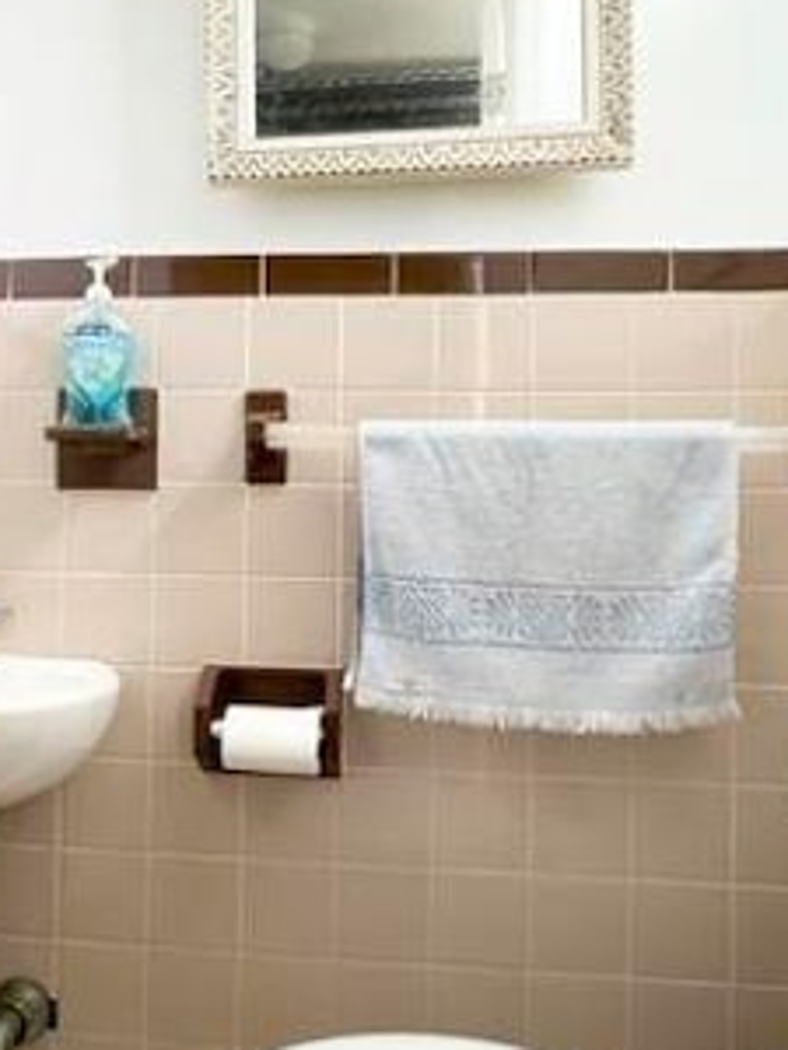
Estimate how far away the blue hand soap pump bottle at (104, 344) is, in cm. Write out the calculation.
Opposite edges: (106, 256), (95, 431)
Actual size ≈ 21.8 cm
Size in pixels = sqrt((106 - 95)^2 + (431 - 256)^2) = 175 px
Focal length ≈ 960 px
Depth = focal length * actual size / size in pixels = 960 * 21.8 / 175 = 119.6 cm
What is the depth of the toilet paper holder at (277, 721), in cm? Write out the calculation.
Opposite edges: (192, 721), (342, 721)
Actual size ≈ 19.1 cm
Size in pixels = 342 - 192 = 150 px
Depth = focal length * actual size / size in pixels = 960 * 19.1 / 150 = 122.2 cm
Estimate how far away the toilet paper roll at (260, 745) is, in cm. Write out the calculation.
Opposite edges: (211, 732), (325, 736)
Actual size ≈ 13.3 cm
Size in pixels = sqrt((325 - 211)^2 + (736 - 732)^2) = 114 px
Depth = focal length * actual size / size in pixels = 960 * 13.3 / 114 = 112.0 cm
